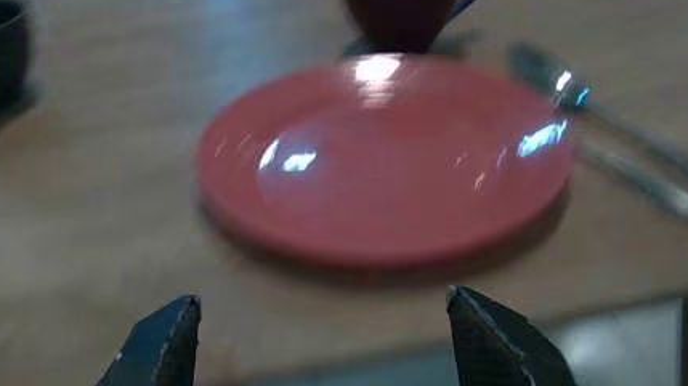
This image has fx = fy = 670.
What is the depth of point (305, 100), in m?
0.424
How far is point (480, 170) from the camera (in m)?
0.350
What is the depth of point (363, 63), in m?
0.440
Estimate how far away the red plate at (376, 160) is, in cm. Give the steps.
Physical span ≈ 19.8 cm
Edge pixels: (198, 160), (571, 160)
Span in the image = 571 − 198 = 373 px
Distance from the camera = focal length × physical span / span in the image = 670 × 19.8 / 373 = 35.6 cm
